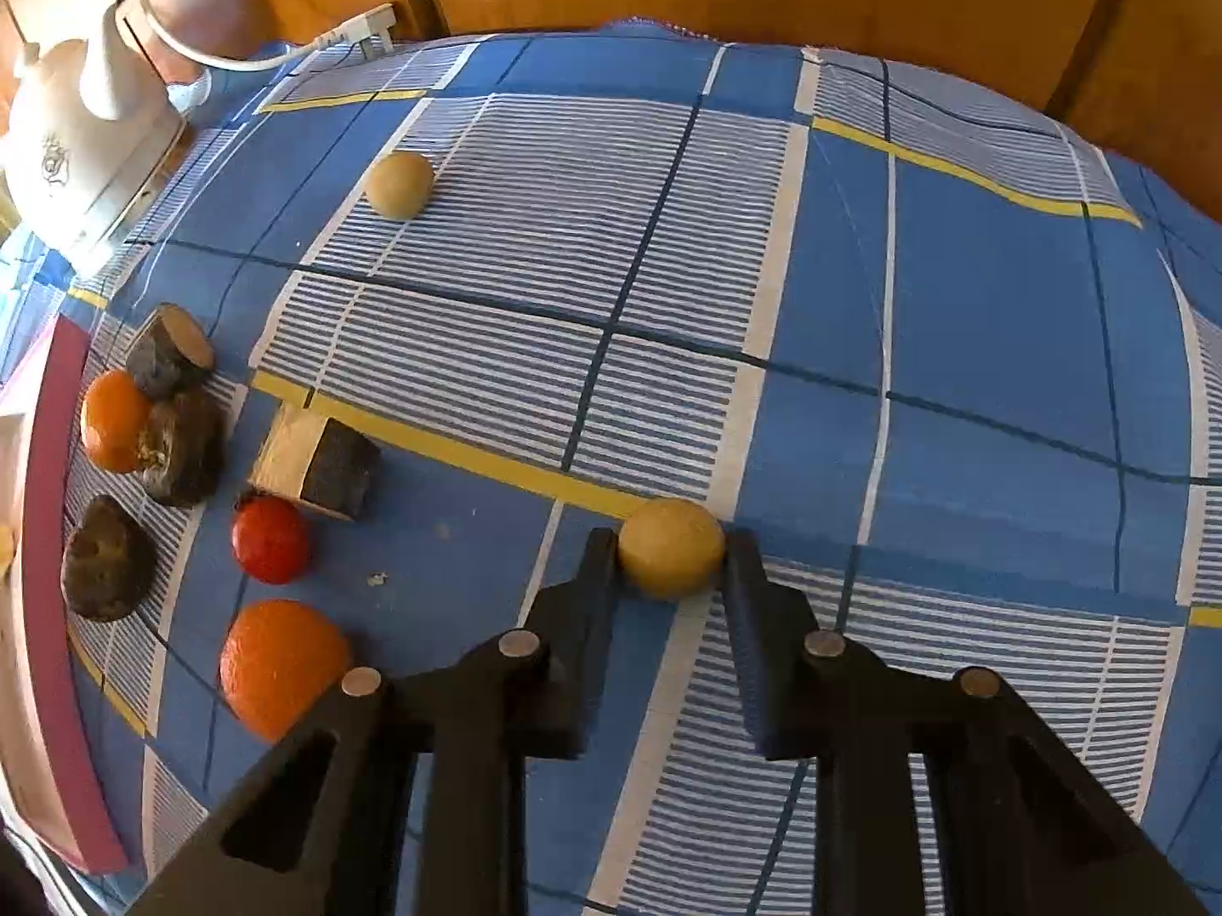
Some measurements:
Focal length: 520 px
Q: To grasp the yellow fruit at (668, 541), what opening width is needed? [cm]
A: The real width of the yellow fruit at (668, 541) is roughly 2.2 centimeters.
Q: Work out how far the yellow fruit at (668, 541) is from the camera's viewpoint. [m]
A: From where the picture was taken, the yellow fruit at (668, 541) is about 0.107 meters away.
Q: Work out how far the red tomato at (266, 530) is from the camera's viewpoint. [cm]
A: The estimated depth of the red tomato at (266, 530) from the camera is 10.8 centimeters.
